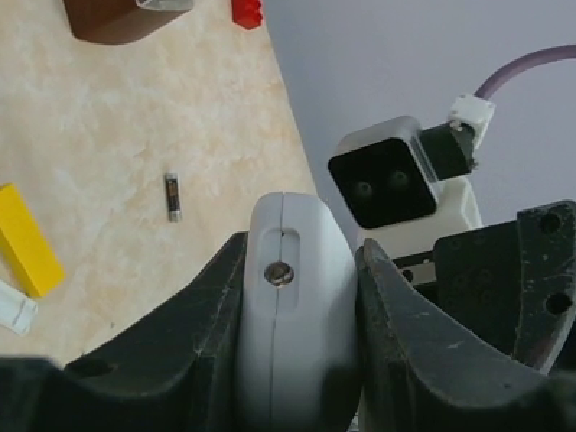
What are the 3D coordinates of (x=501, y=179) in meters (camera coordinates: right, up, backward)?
(0.267, 0.046, -0.772)

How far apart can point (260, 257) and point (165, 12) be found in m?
0.440

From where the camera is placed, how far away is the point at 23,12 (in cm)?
45.7

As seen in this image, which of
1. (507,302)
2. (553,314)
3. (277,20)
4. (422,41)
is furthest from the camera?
(277,20)

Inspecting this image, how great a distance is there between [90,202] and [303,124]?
42.7 centimetres

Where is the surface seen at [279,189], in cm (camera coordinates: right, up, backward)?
(-1.0, 3.2, -73.8)

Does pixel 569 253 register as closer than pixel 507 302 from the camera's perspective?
Yes

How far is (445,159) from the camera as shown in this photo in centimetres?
27.3

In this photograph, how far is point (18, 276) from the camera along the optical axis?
0.424m

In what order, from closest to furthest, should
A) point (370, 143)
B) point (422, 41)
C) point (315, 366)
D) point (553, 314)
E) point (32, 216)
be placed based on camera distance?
point (315, 366), point (553, 314), point (370, 143), point (32, 216), point (422, 41)

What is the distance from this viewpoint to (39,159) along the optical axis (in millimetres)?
453

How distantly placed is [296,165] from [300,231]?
26.46 inches

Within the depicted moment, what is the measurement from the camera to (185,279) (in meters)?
0.574

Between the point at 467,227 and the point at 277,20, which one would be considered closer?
the point at 467,227

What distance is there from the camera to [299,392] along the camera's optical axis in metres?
0.100

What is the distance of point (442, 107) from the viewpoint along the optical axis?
768 millimetres

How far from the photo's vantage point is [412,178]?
26.7 cm

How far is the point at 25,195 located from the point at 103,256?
81mm

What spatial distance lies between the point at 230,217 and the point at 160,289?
13.0 cm

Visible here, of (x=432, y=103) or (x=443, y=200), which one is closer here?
(x=443, y=200)

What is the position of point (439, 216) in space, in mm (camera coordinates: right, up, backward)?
(67, 0, -274)

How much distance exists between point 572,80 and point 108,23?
51.2 cm

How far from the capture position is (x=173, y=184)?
0.575 meters
